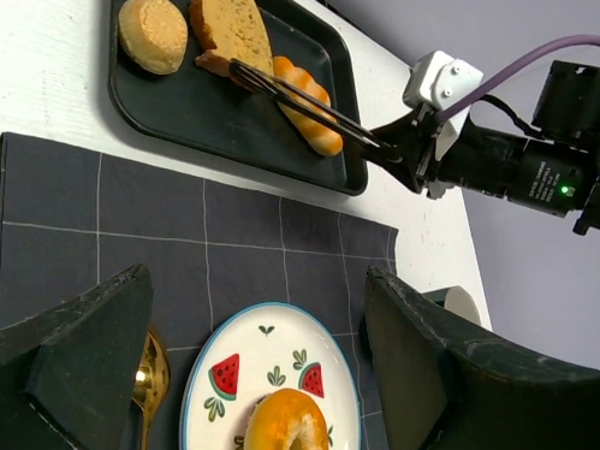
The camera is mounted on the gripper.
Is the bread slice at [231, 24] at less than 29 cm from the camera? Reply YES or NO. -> NO.
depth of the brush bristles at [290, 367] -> I don't see the brush bristles anywhere in the frame.
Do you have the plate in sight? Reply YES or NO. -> YES.
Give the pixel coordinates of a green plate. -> I don't see any green plate in this image.
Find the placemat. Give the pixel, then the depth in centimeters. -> [78, 207], 33.1 cm
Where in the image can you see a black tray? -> [176, 123]
